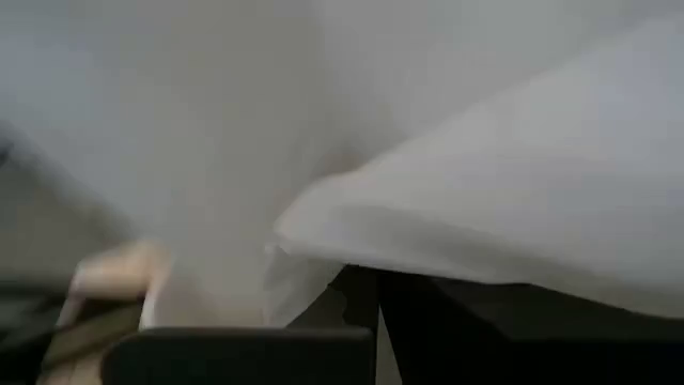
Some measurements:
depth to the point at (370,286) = 7.4 centimetres.
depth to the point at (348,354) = 3.5 centimetres.
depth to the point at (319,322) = 5.8 centimetres.
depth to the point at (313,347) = 3.5 centimetres.
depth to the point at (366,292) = 7.1 centimetres.
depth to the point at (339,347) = 3.5 centimetres.
